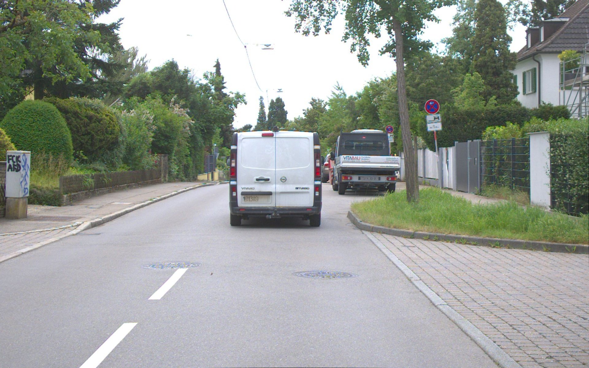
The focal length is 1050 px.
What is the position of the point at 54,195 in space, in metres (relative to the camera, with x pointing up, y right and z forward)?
(-0.41, -6.35, 27.97)

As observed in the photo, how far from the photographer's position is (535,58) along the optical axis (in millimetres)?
59658

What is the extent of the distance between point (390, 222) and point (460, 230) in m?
2.10

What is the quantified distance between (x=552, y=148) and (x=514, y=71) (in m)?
33.7

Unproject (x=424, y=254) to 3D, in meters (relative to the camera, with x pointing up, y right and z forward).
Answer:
(-1.09, 1.95, 15.54)

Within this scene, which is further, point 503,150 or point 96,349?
point 503,150

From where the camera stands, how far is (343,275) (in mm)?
12984

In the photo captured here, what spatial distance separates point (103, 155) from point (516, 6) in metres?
40.4

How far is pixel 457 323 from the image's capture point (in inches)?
373

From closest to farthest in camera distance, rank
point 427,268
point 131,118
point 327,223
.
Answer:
point 427,268, point 327,223, point 131,118

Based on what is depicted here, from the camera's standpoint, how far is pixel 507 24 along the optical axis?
187ft

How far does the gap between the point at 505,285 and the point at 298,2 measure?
1164cm

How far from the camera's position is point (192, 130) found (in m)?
57.5

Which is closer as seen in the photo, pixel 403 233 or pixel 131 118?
pixel 403 233

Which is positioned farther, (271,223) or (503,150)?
(503,150)

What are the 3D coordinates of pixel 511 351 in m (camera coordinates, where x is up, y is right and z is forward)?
(-1.31, 1.68, 8.07)

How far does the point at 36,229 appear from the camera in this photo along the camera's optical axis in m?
20.0

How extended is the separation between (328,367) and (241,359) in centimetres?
67

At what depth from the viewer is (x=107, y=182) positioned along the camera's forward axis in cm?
3385

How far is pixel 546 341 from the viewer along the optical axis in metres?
8.62

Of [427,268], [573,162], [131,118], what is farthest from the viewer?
[131,118]

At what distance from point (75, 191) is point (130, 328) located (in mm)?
20220

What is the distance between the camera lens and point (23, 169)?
2224 centimetres
